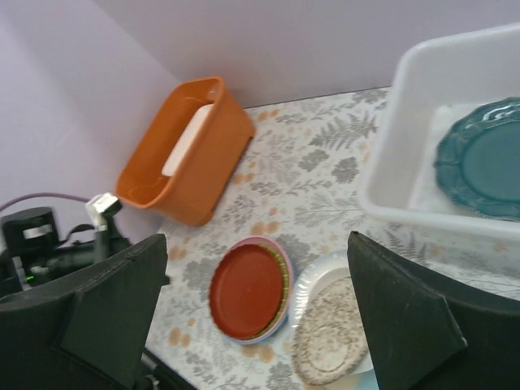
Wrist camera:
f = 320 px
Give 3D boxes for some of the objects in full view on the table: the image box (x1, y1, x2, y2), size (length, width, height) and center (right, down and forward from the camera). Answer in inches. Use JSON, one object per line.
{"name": "pink bowl", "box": [228, 236, 294, 344], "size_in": [7.7, 5.1, 1.9], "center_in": [0.6, 6.6, 23.5]}

